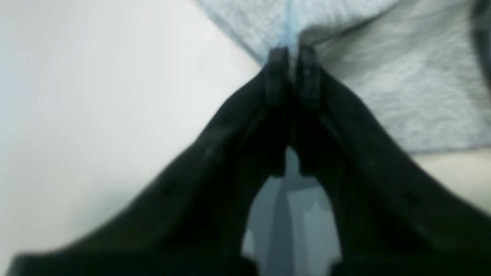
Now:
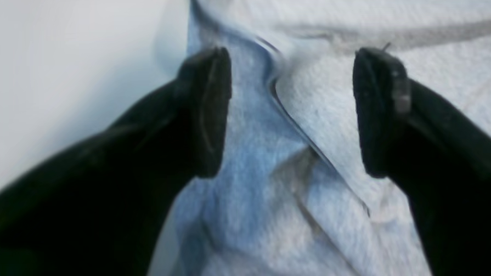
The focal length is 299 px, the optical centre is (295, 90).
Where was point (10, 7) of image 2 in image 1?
out of view
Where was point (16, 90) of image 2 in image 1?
out of view
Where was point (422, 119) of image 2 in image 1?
on the gripper
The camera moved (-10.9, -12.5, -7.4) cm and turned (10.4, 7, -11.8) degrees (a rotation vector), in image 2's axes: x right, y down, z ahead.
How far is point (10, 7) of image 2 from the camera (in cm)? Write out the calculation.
Match in image 1: out of view, so can't triangulate
Depth by eye ≈ 20.0 cm
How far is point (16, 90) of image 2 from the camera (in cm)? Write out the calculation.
Match in image 1: out of view, so can't triangulate
Depth by eye ≈ 19.0 cm
